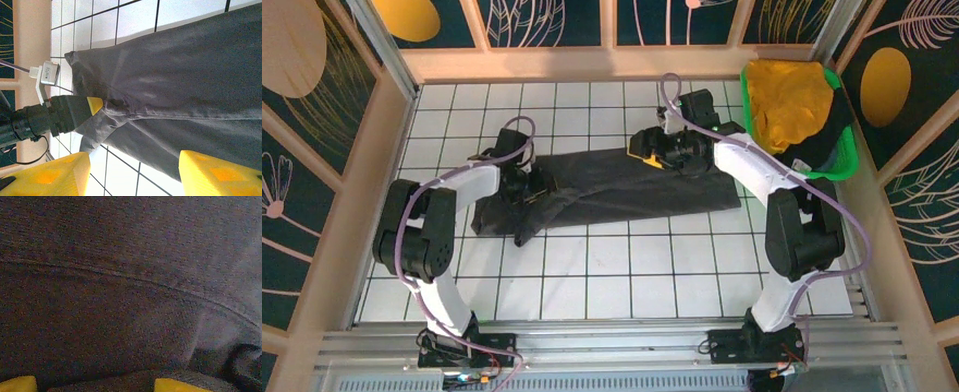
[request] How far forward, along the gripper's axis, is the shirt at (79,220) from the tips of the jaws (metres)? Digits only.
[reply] 0.012
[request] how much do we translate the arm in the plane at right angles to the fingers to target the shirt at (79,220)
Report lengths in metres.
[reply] 0.005 to the left; 0.053 up
